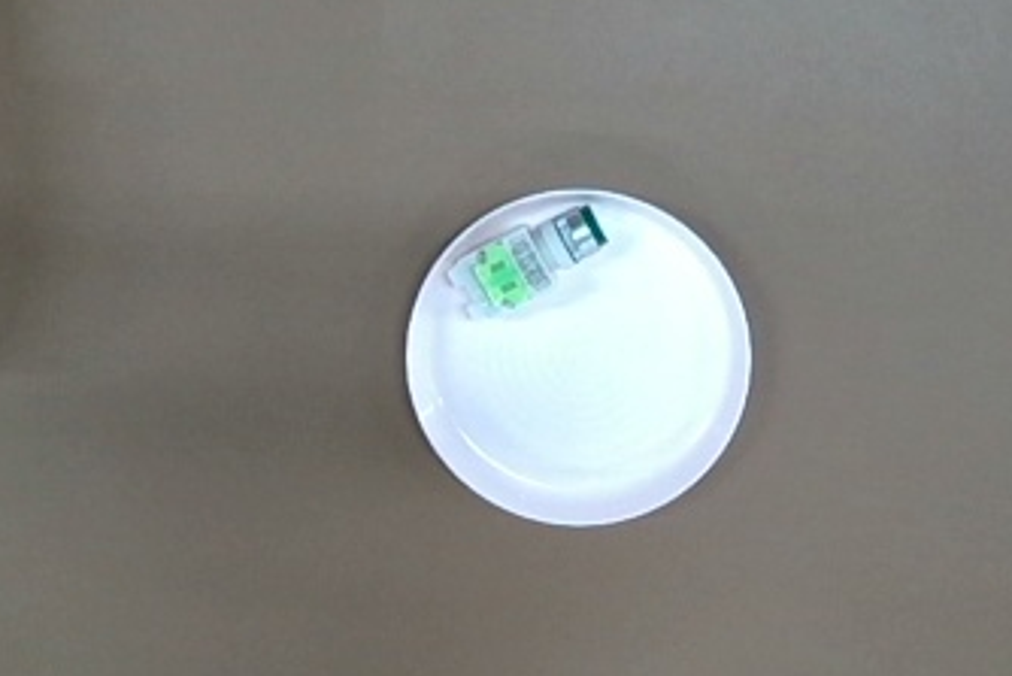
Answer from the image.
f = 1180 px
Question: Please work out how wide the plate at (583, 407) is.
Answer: 18.4 centimetres

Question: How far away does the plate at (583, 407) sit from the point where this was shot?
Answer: 65.0 centimetres

